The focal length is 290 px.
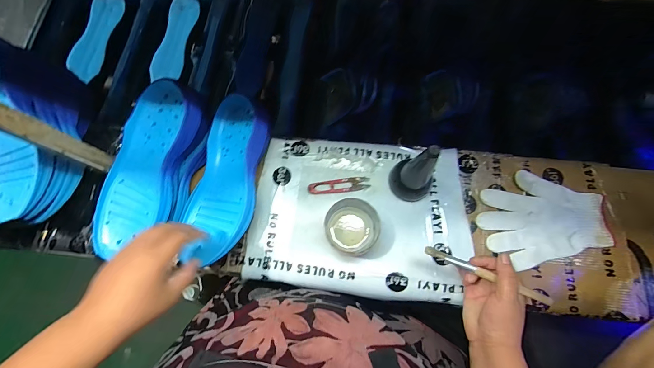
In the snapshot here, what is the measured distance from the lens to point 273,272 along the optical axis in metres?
0.466

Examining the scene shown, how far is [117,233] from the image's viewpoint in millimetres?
440

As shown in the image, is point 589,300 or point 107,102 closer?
point 589,300

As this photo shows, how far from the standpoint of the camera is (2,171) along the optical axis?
433 millimetres

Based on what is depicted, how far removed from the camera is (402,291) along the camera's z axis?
0.450 metres

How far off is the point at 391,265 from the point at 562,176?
0.334 m

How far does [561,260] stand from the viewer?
1.509ft

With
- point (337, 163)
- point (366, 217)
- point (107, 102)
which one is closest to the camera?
point (366, 217)

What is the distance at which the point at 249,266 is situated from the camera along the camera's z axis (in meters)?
0.468

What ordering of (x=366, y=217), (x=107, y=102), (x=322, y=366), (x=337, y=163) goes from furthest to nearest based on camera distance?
(x=107, y=102) → (x=337, y=163) → (x=366, y=217) → (x=322, y=366)

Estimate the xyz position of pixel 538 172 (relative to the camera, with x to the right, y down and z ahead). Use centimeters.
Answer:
(36.4, -1.9, 50.3)

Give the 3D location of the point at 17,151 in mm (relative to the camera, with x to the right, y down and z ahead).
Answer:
(-458, -48, 434)

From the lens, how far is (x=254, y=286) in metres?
0.523

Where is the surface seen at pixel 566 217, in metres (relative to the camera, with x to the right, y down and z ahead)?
(0.384, 0.054, 0.469)

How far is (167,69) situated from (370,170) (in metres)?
0.502

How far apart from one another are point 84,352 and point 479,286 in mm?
458

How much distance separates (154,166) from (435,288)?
46.5 cm

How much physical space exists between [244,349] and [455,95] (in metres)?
0.523

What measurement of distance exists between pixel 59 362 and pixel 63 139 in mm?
273

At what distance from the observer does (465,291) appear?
0.430m

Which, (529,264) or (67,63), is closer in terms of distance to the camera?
(529,264)

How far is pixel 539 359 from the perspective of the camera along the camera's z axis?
0.516 metres

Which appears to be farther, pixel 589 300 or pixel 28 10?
pixel 28 10
